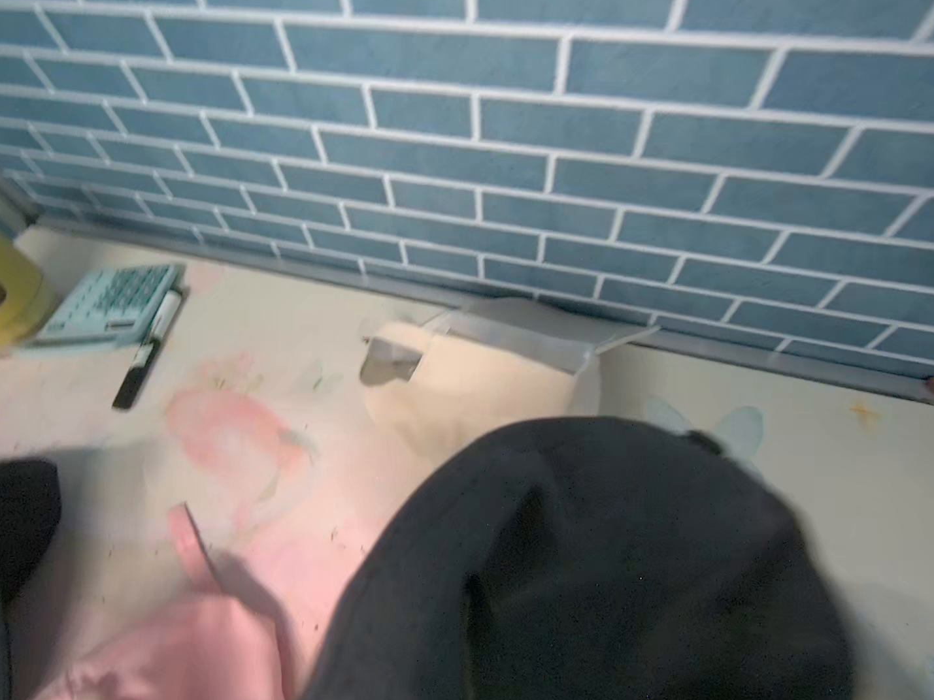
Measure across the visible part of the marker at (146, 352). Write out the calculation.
True span ≈ 14.1 cm
Endpoints: (119, 409), (177, 291)
Apparent span = √((177 − 119)² + (409 − 291)²) = 131 px
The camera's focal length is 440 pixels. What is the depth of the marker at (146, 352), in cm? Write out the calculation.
Distance = focal length × true span ÷ apparent span = 440 × 14.1 ÷ 131 = 47.4 cm
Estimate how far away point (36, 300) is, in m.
0.502
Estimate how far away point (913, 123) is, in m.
0.271
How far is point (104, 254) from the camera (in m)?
0.602
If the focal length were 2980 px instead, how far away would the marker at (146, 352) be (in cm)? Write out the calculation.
Distance = focal length × true span ÷ apparent span = 2980 × 14.1 ÷ 131 = 320.7 cm
